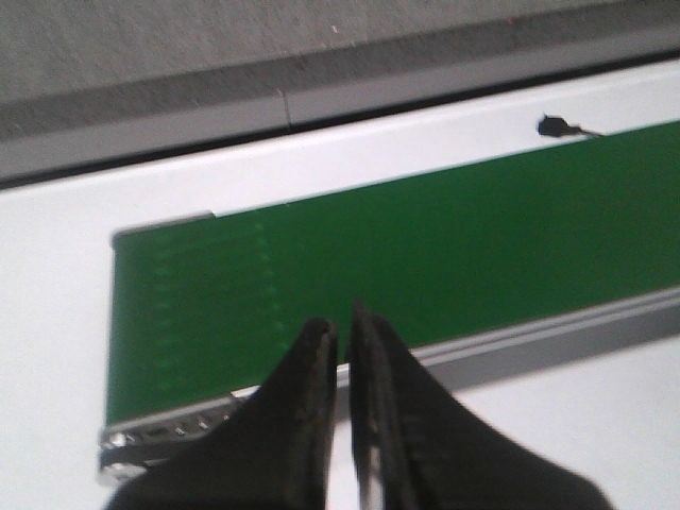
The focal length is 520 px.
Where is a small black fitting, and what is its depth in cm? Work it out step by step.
Location: (553, 128)
Opposite edges: (538, 125), (598, 131)
Span in pixels = sqrt((598 - 538)**2 + (131 - 125)**2) = 60 px
True span ~ 6.6 cm
Distance = focal length * true span / span in pixels = 520 * 6.6 / 60 = 57.2 cm
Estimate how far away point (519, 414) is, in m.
0.364
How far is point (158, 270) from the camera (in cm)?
37.9
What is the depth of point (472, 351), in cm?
33.8
